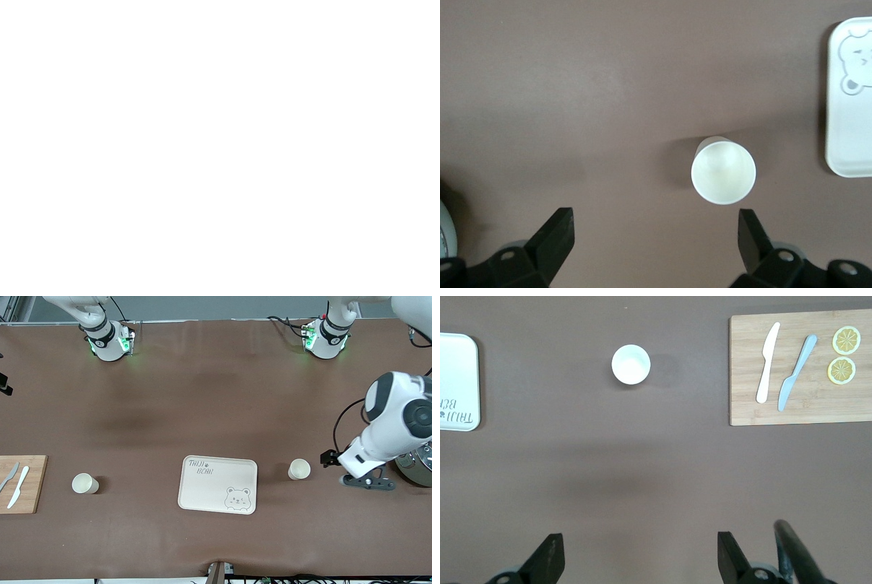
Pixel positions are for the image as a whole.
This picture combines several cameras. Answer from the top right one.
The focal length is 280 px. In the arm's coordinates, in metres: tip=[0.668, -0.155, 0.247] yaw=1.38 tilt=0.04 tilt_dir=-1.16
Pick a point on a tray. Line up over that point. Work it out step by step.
Tray: pixel (867, 122)
Where the gripper would land: (672, 141)
Offset right in the image ≈ 0.279 m
Offset up in the image ≈ 0.024 m
Image right, in the arm's axes = (cos(yaw), sin(yaw)) = (cos(1.38), sin(1.38)) = (0.190, 0.982)
Image up, in the arm's axes = (-sin(yaw), cos(yaw)) = (-0.982, 0.190)
Move = offset right * image right + offset up * image up = 0.279 * (0.190, 0.982) + 0.024 * (-0.982, 0.190) = (0.029, 0.279) m
New position = tip + move = (0.668, -0.155) + (0.029, 0.279) = (0.697, 0.124) m
Length of the move = sqrt(0.029^2 + 0.279^2) = 0.281 m
Lined up to begin with (within 0.02 m)? 0.281 >= 0.02, so no
